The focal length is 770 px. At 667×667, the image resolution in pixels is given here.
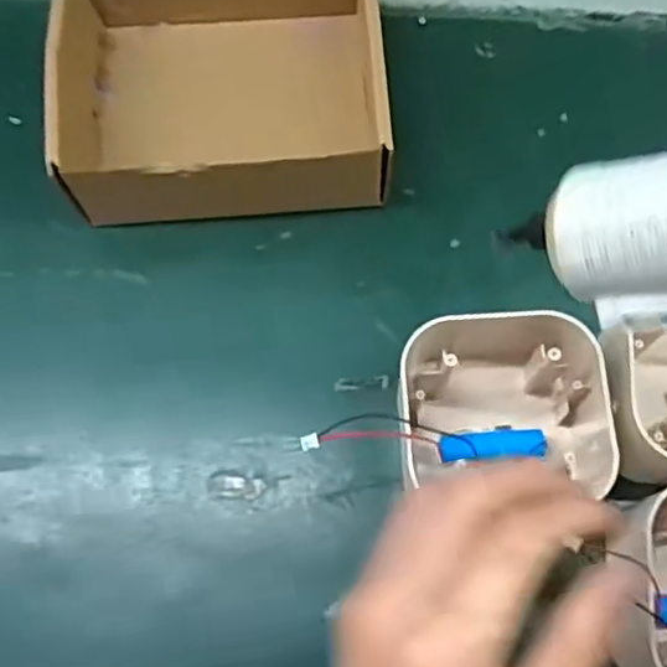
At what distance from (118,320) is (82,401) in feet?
0.151

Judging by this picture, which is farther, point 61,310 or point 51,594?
point 61,310

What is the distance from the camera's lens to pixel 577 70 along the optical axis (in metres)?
0.457

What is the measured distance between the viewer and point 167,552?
0.364 metres

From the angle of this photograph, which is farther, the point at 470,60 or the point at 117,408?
the point at 470,60

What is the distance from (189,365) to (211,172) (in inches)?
3.86

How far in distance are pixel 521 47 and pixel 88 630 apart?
0.394 meters

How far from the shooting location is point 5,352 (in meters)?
0.399

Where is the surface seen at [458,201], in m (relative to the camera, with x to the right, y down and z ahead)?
(0.070, -0.074, 0.432)

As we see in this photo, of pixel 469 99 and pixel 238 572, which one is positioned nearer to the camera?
pixel 238 572

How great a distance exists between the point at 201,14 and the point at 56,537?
0.976 feet

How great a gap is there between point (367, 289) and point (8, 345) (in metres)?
0.188

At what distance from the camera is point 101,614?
35.1 centimetres

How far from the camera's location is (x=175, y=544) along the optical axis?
365 millimetres

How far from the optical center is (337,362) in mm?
395

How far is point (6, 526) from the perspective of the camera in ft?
1.203

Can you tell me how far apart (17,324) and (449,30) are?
295 mm

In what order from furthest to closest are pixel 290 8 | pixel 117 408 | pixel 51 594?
pixel 290 8 > pixel 117 408 > pixel 51 594

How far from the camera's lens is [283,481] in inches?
14.80

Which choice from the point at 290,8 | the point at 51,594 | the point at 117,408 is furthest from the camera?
the point at 290,8

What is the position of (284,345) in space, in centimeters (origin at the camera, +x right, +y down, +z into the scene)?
(-2.5, 0.6, 40.1)

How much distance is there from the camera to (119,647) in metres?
0.347

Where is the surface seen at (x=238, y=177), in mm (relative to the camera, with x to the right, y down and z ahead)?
(-47, -77, 388)
